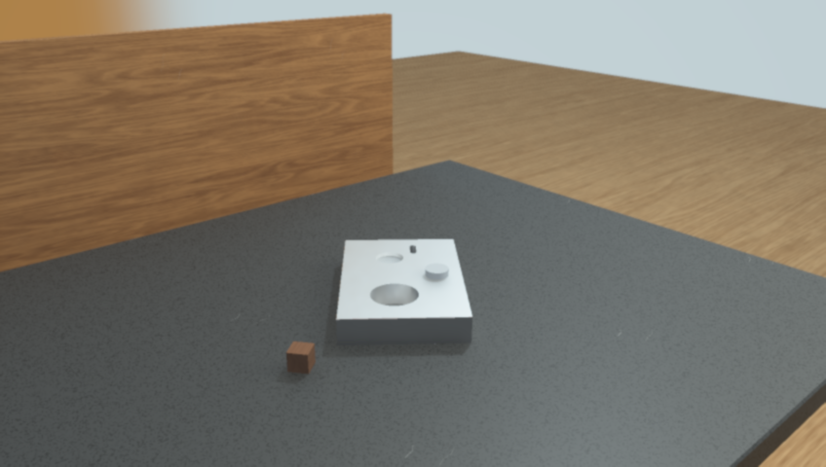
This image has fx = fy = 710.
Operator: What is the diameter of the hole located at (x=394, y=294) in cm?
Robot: 4.8 centimetres
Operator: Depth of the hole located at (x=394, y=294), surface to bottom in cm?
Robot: 2.3 centimetres
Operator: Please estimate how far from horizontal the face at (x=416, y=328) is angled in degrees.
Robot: 90 deg
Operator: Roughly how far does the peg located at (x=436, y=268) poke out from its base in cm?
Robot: 0.7 centimetres
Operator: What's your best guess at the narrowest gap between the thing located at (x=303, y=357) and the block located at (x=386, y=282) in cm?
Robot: 3.3 centimetres
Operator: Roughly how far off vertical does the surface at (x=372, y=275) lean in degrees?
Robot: 90 deg
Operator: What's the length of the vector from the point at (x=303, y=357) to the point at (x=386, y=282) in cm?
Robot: 14.0 centimetres
